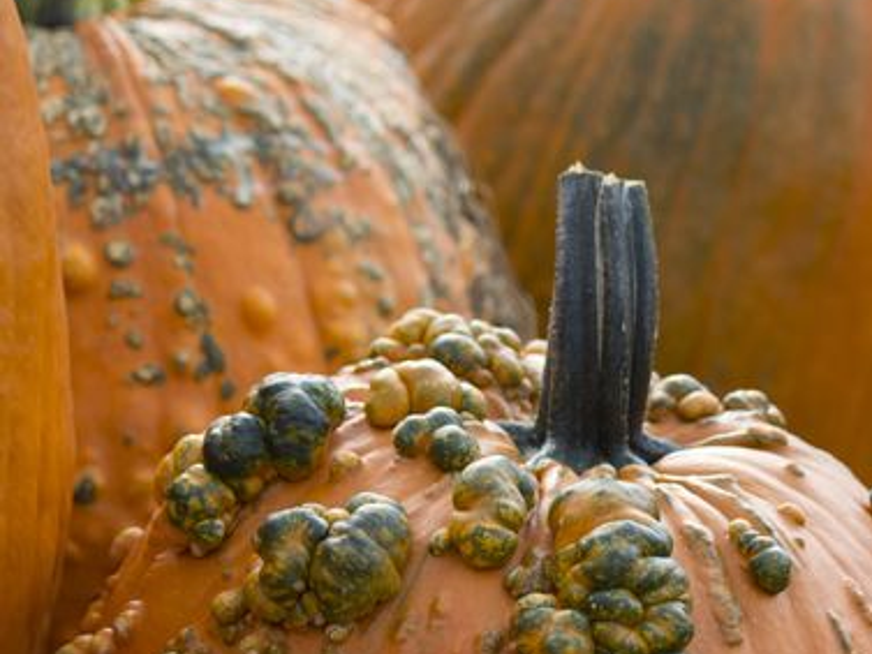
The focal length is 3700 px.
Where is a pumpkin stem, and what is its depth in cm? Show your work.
Position in the image: (597, 329)
Edges: (588, 467), (609, 176)
Size in pixels = sqrt((609 - 588)^2 + (467 - 176)^2) = 292 px
Real size ≈ 7.9 cm
Depth = focal length * real size / size in pixels = 3700 * 7.9 / 292 = 100.1 cm
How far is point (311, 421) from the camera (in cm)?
98.1
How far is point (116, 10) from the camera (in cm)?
122.5
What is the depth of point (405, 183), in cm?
123.1
